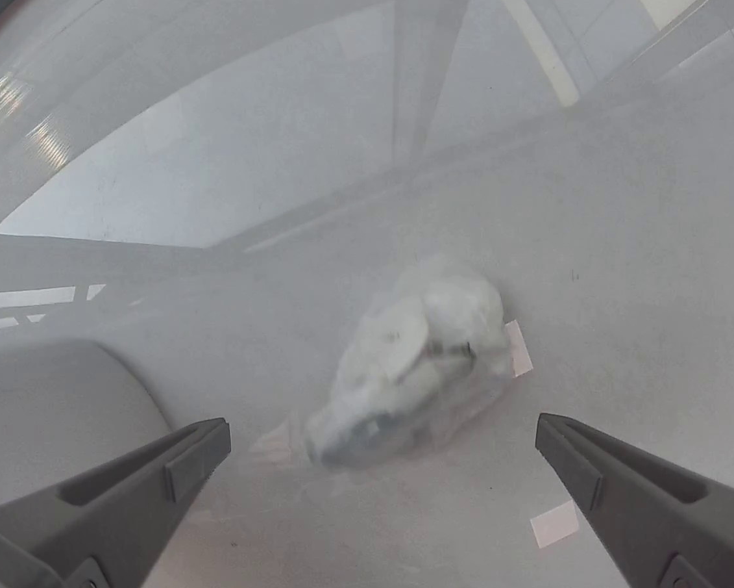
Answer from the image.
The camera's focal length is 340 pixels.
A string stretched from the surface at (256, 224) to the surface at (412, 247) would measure 8.5 cm.
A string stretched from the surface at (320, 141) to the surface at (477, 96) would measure 9.0 cm.
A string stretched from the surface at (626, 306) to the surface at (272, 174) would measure 21.2 cm.
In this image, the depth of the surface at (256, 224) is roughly 17.6 cm.
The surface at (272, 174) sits 17.2 cm from the camera.
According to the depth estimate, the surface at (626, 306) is 16.0 cm from the camera.
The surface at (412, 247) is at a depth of 17.2 cm.
